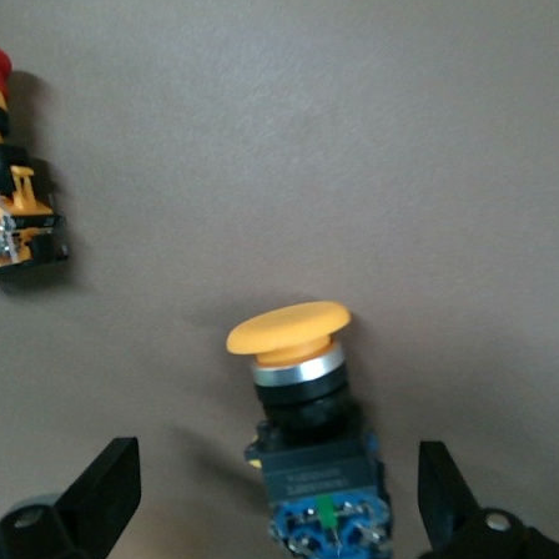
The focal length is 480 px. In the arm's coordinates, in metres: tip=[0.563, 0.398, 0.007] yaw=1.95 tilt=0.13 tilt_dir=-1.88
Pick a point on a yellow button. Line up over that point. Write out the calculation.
Yellow button: pixel (307, 432)
Where the gripper would land: (284, 453)
Error right in the picture ≈ 0.010 m
Error up in the picture ≈ 0.014 m
Picture right, in the arm's axes = (cos(yaw), sin(yaw)) = (cos(1.95), sin(1.95)) = (-0.370, 0.929)
Picture up, in the arm's axes = (-sin(yaw), cos(yaw)) = (-0.929, -0.370)
Move = error right · picture right + error up · picture up = 0.010 · (-0.370, 0.929) + 0.014 · (-0.929, -0.370) = (-0.017, 0.004) m
New position = tip + move = (0.563, 0.398) + (-0.017, 0.004) = (0.546, 0.402) m
Length of the move = √((-0.017)² + 0.004²) = 0.017 m
Lined up to begin with (within 0.02 m)? 0.017 < 0.02, so yes
